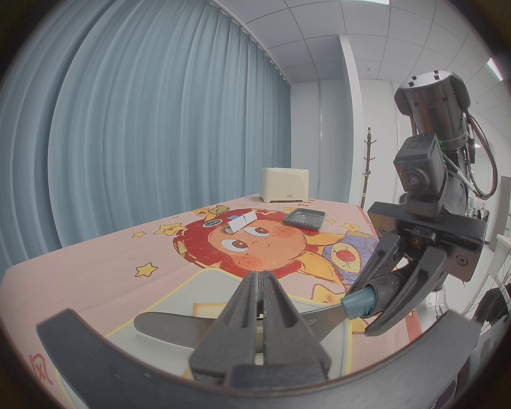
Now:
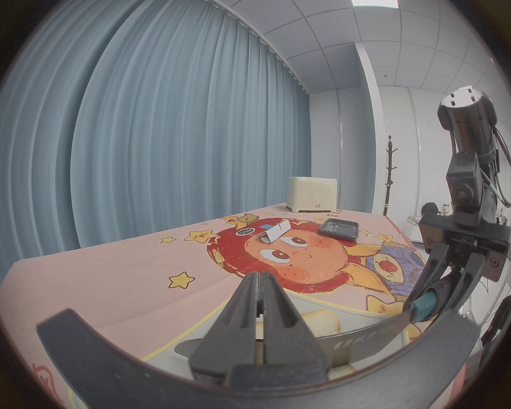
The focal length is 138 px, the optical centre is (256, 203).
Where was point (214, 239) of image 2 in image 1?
[181, 231]
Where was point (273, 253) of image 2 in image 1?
[233, 243]
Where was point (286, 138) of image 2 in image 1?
[265, 129]
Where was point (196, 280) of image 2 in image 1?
[158, 269]
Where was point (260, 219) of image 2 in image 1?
[230, 210]
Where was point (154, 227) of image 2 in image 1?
[132, 222]
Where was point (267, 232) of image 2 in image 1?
[229, 222]
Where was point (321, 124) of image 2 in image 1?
[302, 114]
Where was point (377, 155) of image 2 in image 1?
[354, 146]
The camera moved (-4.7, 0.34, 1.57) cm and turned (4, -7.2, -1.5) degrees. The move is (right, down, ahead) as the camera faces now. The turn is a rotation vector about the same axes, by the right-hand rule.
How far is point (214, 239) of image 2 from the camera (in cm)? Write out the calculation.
Match in image 1: (181, 231)
Lens distortion: too large to triangulate
Estimated depth ≈ 30.7 cm
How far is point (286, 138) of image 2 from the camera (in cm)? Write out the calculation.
Match in image 1: (265, 129)
Lens distortion: too large to triangulate
Estimated depth ≈ 176.4 cm
